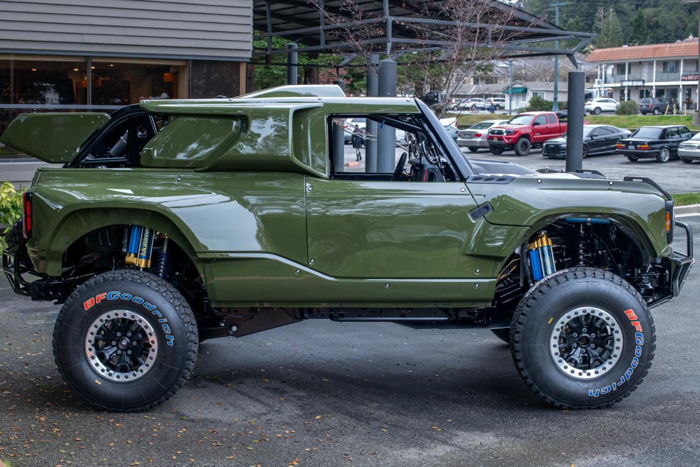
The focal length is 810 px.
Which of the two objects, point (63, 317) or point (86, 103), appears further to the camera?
point (86, 103)

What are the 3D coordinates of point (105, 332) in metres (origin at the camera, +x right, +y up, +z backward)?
(-1.66, -0.67, -5.48)

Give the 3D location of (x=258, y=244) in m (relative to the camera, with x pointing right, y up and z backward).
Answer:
(-0.61, -0.07, -5.43)

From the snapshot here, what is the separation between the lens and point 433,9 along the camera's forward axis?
1822cm

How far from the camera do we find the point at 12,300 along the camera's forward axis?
889 centimetres

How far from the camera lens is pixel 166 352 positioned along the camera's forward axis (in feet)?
17.7

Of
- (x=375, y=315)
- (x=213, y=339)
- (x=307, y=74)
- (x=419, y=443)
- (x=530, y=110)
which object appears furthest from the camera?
(x=530, y=110)

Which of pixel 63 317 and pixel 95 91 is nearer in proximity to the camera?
pixel 63 317

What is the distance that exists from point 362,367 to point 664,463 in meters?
2.64

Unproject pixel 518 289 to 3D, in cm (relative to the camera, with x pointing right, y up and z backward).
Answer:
(126, -42, -605)

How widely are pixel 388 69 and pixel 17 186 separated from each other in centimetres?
655

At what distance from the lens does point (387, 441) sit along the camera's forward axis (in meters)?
4.95

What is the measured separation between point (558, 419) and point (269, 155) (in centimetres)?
262

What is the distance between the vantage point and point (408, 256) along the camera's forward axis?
18.0ft

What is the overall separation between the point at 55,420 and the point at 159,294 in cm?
104

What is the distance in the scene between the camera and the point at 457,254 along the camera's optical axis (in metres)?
5.50

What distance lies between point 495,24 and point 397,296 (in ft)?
38.5

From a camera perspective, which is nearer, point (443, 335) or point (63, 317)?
point (63, 317)

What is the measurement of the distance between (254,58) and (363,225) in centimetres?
1901

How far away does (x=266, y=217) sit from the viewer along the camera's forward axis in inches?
215

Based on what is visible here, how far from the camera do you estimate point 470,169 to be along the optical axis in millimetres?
5645

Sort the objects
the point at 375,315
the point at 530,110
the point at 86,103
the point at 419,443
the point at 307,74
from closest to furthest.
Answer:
the point at 419,443 → the point at 375,315 → the point at 86,103 → the point at 307,74 → the point at 530,110

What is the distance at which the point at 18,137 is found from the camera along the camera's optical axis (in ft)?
19.8
